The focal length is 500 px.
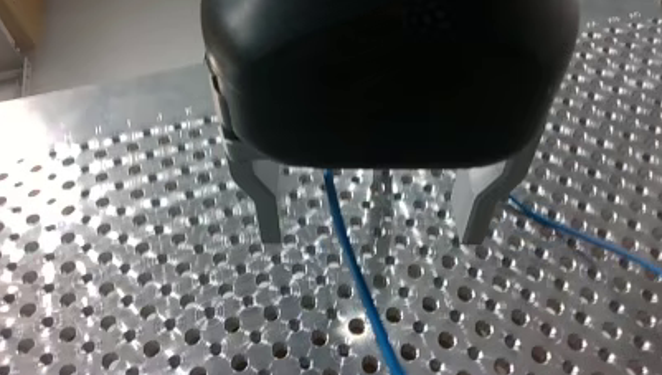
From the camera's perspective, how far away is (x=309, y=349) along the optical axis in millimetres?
246

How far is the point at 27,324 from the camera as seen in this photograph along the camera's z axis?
10.19 inches

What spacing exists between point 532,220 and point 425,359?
0.11 metres

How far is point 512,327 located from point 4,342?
0.842 ft

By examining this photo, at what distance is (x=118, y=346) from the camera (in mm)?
250

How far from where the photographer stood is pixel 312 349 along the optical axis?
0.25 metres

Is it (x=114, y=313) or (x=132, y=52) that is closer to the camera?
(x=114, y=313)

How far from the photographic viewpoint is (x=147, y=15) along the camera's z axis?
5.240ft

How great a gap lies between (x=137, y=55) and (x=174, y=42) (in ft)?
0.37

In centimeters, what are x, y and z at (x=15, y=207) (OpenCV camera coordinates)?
(-19.0, 1.2, 30.5)

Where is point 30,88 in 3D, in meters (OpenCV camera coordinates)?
(-0.816, -0.269, 1.385)

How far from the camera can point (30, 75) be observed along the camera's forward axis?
4.654 feet

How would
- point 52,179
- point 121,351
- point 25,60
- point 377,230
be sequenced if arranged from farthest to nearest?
point 25,60, point 52,179, point 377,230, point 121,351

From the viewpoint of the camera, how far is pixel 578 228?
0.29 m

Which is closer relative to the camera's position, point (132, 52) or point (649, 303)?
point (649, 303)

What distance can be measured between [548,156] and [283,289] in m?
0.19

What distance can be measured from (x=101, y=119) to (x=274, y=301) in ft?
0.61

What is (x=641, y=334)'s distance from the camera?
247 millimetres

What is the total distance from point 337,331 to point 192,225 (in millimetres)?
107

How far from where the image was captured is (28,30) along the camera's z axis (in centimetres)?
144.8

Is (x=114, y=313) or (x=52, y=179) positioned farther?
(x=52, y=179)

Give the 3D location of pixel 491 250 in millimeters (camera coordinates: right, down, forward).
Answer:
(89, 35, 278)

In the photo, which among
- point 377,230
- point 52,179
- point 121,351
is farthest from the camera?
point 52,179
